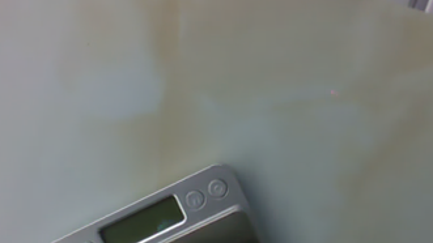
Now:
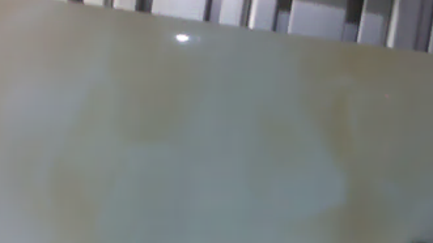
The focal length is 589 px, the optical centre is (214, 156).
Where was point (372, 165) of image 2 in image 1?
[194, 74]
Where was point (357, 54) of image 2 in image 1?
out of view
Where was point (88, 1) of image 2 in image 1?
out of view
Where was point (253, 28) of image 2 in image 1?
out of view
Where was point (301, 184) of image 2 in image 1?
[115, 81]
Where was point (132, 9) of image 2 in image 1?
out of view
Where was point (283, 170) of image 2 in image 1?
[99, 61]
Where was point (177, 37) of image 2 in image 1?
out of view
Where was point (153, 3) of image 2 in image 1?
out of view
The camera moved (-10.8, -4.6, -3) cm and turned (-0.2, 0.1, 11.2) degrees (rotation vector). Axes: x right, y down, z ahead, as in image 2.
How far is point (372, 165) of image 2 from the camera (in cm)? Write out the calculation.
Match in image 1: (194, 74)
Lens distortion: small
Without the rotation = (194, 74) rotated by (0.2, -0.1, -11.2) degrees = (177, 77)
Disparity in x = 177 − 372 = -195 px
Pixels from centre = 177 − 214 = -37 px
Depth = (focal length × move right − pixels from centre × move ahead) / disparity = (589 × (-10.8) − (-37) × (-3)) / (-195) = (-6361.2 − 111) / (-195) = -6472.2 / (-195) = 33.2 cm
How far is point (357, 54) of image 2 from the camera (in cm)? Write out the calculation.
Match in image 1: out of view, so can't triangulate
Estimated depth ≈ 33.5 cm
